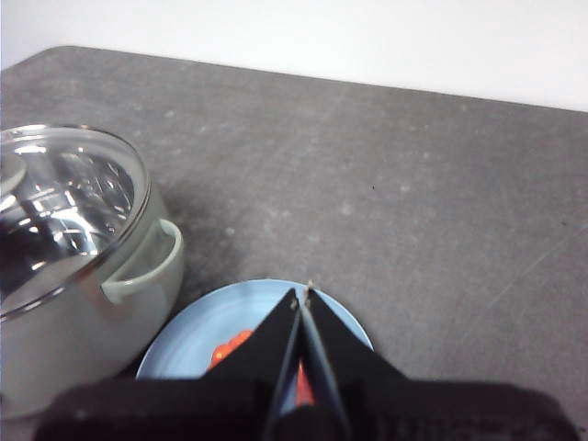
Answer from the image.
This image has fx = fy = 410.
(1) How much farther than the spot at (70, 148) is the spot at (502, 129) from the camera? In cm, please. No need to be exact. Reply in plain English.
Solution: Roughly 23 cm farther from the camera.
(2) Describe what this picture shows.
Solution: A gripper reaches over a light blue plate holding red-orange items, with a pale pot with a clear lid to the left on a dark grey surface.
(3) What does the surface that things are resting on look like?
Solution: A dark grey, slightly marked tabletop
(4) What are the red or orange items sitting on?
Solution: A light blue plate
